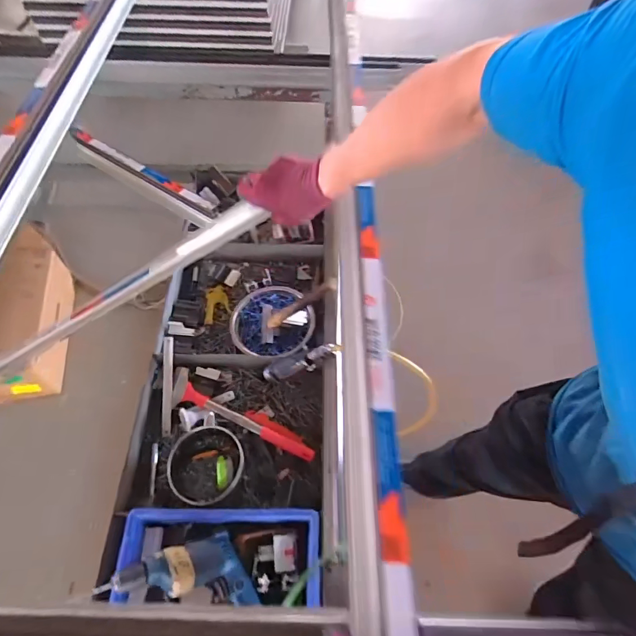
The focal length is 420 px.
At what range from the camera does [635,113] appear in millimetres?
340

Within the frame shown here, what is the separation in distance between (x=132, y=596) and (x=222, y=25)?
2401 mm

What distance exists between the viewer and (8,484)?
116.8cm

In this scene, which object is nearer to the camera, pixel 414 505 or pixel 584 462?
pixel 584 462

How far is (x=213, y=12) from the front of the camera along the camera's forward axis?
2064mm

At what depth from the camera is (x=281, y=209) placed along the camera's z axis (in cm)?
64.2

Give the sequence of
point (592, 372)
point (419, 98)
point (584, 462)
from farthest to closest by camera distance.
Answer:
1. point (592, 372)
2. point (584, 462)
3. point (419, 98)

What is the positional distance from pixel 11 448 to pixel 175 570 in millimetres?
823

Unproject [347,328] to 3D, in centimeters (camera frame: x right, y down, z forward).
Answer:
(4.7, 1.8, 67.3)

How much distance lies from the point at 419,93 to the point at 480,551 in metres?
1.266

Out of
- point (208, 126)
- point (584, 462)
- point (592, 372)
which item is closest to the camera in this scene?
point (584, 462)

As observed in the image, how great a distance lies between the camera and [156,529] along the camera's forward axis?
803 mm

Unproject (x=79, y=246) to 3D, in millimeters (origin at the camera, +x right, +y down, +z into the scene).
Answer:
(-947, -283, 1665)

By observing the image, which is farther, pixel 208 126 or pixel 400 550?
pixel 208 126

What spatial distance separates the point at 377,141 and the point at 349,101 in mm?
777

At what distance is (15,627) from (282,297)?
0.765 meters

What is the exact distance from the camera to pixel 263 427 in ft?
2.987

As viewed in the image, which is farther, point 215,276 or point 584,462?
point 215,276

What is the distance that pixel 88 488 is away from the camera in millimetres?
1256

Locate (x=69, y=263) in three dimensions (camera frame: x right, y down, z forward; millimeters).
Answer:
(-991, -217, 1676)

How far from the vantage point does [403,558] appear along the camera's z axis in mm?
412

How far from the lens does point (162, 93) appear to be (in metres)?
1.227

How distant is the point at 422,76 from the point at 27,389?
1523 millimetres
